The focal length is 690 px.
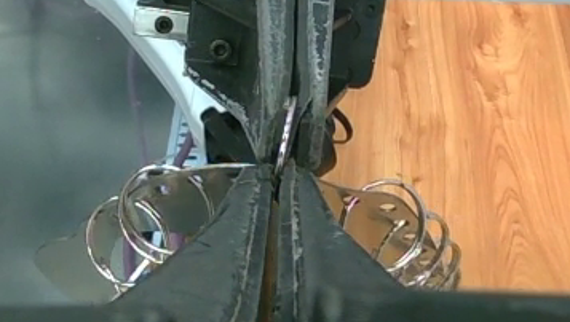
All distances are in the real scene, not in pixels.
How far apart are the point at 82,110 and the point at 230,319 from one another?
0.591 meters

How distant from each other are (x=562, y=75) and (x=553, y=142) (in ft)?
0.265

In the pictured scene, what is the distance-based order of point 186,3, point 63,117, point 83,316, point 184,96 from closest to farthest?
1. point 83,316
2. point 186,3
3. point 184,96
4. point 63,117

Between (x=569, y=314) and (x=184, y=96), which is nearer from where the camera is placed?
(x=569, y=314)

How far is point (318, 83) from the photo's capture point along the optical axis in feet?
0.484

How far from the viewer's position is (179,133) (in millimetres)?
619

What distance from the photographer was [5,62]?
0.659m

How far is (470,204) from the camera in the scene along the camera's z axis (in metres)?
0.590

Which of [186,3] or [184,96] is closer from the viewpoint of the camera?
[186,3]

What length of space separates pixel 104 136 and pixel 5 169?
0.090 meters

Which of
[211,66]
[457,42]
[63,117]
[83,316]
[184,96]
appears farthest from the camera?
[457,42]

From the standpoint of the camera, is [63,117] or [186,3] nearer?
[186,3]

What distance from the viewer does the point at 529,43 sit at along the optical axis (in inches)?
26.76

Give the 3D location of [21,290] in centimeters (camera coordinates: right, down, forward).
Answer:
(-20.8, 10.2, 54.6)

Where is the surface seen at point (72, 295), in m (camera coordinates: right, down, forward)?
(-0.167, 0.105, 0.545)

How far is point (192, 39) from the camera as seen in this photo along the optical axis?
0.206 m

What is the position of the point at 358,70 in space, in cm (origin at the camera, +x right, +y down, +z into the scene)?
(2.4, -3.0, 22.2)

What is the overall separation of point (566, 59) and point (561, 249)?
0.204m

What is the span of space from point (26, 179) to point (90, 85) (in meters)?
0.110

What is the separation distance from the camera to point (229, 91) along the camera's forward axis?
0.203 meters

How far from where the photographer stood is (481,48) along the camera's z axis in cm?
67.6

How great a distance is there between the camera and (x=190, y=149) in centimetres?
61.1

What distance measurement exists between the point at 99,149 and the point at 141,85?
7.7 cm
